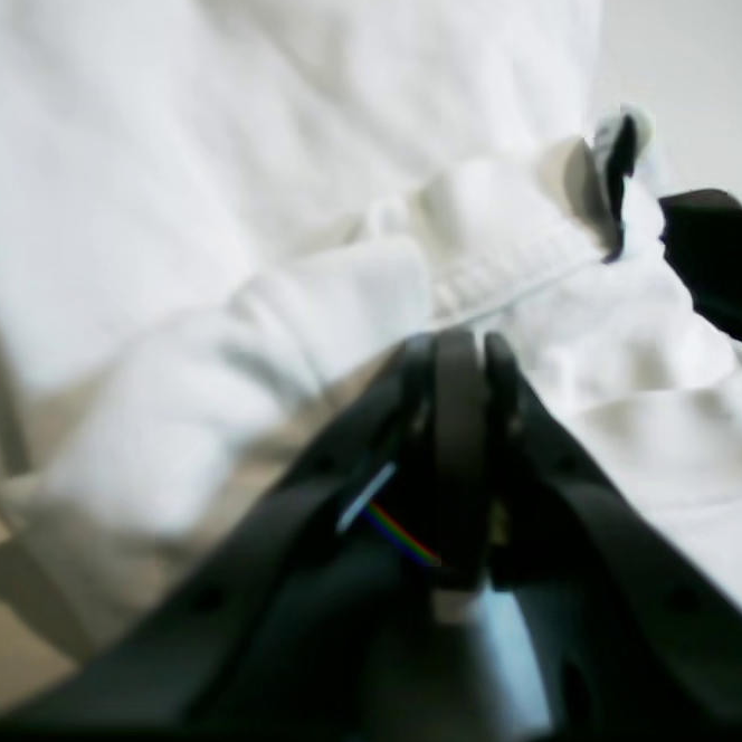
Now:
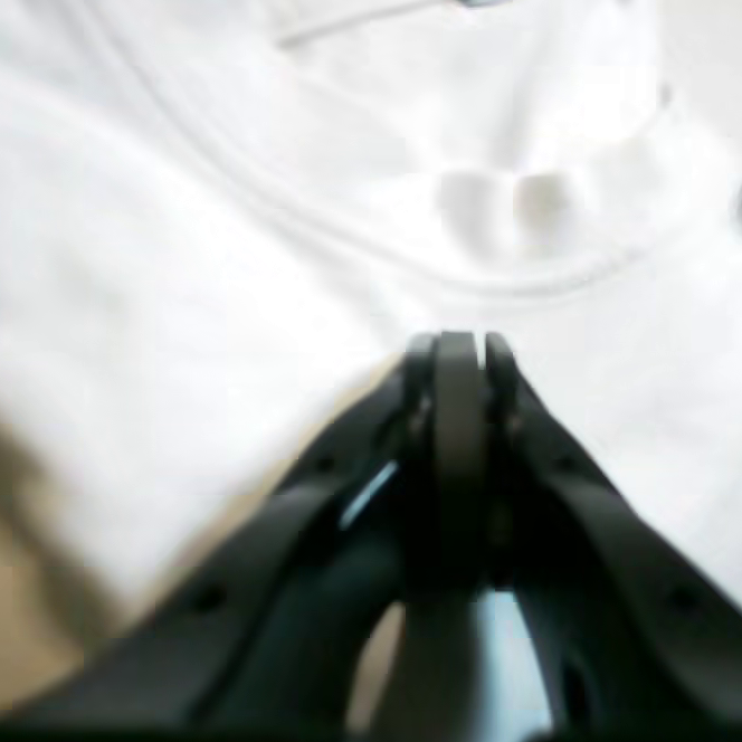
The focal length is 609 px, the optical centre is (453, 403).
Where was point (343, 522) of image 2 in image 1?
on the gripper
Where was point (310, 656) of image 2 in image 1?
on the gripper
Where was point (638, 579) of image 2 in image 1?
on the gripper
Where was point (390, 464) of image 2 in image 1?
on the gripper
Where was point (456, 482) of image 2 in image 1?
moved
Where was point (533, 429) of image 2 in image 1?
on the gripper
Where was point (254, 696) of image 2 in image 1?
on the gripper
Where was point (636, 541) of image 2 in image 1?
on the gripper
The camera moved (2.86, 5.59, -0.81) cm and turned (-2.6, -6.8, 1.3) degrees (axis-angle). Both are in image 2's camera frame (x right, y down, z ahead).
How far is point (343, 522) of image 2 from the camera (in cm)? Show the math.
Match in image 1: it moves with the camera, so can't triangulate
Estimated depth: about 7.8 cm
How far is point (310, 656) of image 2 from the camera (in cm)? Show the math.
Match in image 1: it moves with the camera, so can't triangulate
Estimated depth: about 7.4 cm
